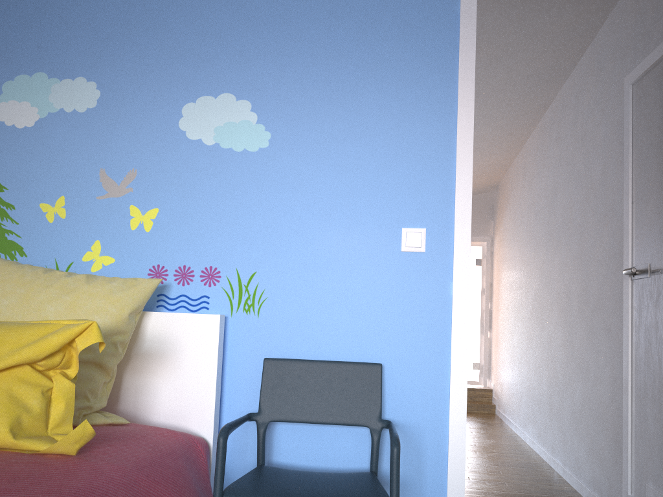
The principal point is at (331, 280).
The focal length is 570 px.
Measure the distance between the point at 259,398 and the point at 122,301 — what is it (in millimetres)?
534

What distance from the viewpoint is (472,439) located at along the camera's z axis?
5.64 meters

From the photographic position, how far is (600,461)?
3.53 meters

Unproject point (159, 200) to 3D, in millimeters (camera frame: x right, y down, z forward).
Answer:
(-618, -287, 2060)

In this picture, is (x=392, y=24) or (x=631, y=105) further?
(x=631, y=105)

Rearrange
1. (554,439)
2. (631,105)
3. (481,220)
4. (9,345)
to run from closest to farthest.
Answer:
1. (9,345)
2. (631,105)
3. (554,439)
4. (481,220)

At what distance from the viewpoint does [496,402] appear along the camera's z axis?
745 cm

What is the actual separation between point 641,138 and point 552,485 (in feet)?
8.37

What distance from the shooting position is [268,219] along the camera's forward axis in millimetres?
2002

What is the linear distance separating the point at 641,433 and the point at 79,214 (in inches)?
99.5

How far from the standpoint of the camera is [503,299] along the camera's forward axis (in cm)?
725

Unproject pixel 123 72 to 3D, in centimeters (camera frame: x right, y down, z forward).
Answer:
(-77, -77, 212)

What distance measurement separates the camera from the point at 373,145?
1.98 metres

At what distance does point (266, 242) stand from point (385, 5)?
93cm

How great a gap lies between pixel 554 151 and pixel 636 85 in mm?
2234

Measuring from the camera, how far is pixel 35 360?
1391 millimetres

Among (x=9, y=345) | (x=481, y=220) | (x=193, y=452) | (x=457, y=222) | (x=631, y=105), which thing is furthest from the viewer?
(x=481, y=220)

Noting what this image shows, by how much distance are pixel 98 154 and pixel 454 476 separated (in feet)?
5.51

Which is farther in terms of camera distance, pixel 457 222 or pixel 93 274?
pixel 93 274

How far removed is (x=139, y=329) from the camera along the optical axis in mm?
1942

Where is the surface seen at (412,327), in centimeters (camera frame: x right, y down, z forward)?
(27, 16, 191)

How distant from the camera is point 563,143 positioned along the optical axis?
464 cm

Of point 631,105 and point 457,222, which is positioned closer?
point 457,222
